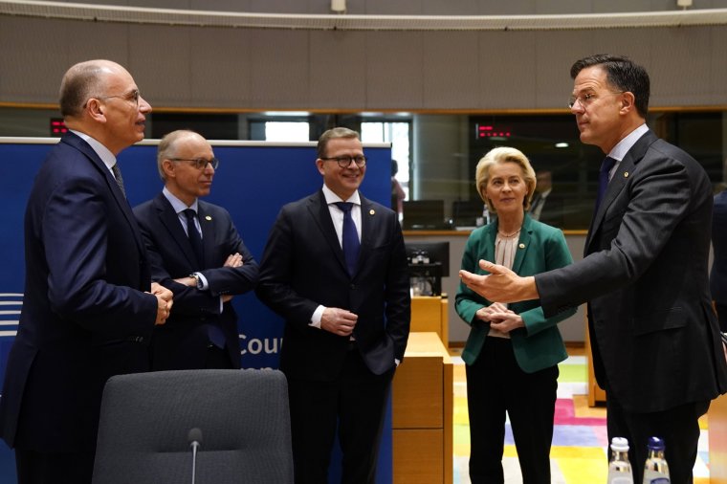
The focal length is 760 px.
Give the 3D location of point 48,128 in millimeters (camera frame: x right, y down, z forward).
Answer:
(-3304, -1188, 7965)

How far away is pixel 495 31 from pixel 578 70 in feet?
20.4

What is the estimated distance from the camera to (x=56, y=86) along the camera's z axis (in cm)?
789

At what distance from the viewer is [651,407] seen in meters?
2.07

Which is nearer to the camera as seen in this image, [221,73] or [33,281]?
[33,281]

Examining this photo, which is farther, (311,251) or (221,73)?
(221,73)

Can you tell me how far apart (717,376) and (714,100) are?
23.2 feet

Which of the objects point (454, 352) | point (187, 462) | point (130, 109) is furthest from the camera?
point (454, 352)

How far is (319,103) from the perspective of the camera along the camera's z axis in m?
8.28

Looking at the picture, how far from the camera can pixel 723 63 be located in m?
8.22

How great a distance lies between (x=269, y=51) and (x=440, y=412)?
218 inches

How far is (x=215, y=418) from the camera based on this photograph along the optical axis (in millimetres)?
1907

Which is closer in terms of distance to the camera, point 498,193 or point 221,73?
point 498,193

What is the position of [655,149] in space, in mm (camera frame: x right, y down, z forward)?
(823, -260, 2139)

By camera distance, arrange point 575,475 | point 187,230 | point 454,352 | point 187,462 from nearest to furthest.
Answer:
point 187,462, point 187,230, point 575,475, point 454,352

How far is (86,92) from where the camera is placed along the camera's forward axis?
230 cm

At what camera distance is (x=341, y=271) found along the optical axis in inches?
125

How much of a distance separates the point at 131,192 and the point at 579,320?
5897mm

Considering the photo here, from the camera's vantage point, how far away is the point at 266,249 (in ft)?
10.7

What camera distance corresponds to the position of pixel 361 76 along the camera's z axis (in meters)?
8.27

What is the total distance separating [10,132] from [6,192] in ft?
16.2

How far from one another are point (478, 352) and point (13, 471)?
7.00ft

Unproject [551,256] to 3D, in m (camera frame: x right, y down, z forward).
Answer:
(0.80, 0.06, 3.24)
